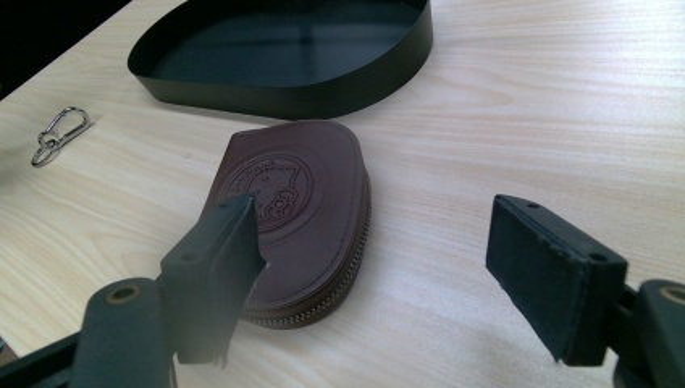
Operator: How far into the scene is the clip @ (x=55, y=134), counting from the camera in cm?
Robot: About 35.1 cm
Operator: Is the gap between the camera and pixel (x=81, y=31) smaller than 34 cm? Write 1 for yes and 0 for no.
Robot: 0
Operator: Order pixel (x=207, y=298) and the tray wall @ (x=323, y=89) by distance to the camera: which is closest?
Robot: Pixel (x=207, y=298)
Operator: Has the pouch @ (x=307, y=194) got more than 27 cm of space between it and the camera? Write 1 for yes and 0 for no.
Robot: 0
